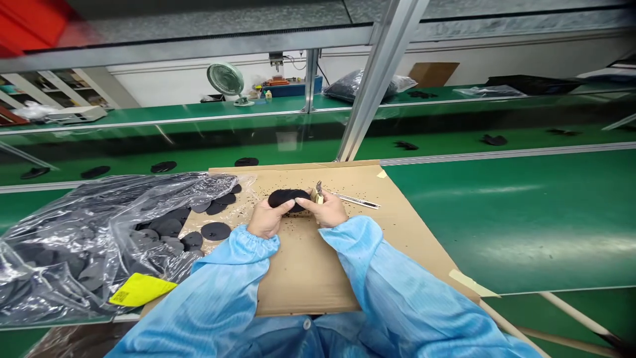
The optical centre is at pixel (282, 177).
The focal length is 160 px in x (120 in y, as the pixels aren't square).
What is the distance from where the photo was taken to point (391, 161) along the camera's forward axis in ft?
1.475

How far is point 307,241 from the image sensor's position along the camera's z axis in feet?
1.100

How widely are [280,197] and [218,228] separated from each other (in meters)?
0.189

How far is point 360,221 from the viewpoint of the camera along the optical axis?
270 mm

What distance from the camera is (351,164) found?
0.492 metres

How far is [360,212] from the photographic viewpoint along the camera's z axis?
38.4 cm

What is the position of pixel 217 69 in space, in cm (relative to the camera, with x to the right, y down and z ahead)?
(-37.2, -82.6, 89.8)

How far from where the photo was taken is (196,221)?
387 mm

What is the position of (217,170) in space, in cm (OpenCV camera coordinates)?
(-21.1, -3.4, 50.6)

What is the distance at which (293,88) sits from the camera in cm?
128.1

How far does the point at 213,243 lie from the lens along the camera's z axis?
342 millimetres

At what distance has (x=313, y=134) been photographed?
1.573m

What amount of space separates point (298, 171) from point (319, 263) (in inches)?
12.44

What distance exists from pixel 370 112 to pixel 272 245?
1.394ft

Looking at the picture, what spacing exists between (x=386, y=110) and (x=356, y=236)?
129.6 cm

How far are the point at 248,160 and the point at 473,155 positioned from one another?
73.5cm

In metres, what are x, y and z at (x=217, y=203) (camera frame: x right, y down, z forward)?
(-0.178, 0.093, 0.426)
